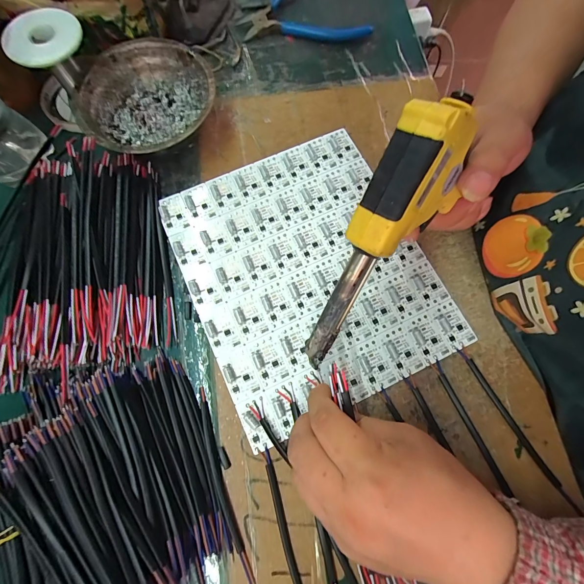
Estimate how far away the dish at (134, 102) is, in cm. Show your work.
Endpoints: (71, 96), (215, 95)
Real size: about 14.0 cm
Size in the image = sqrt((215 - 71)^2 + (96 - 95)^2) = 144 px
Focal length: about 300 px
Depth = focal length * real size / size in the image = 300 * 14.0 / 144 = 29.2 cm
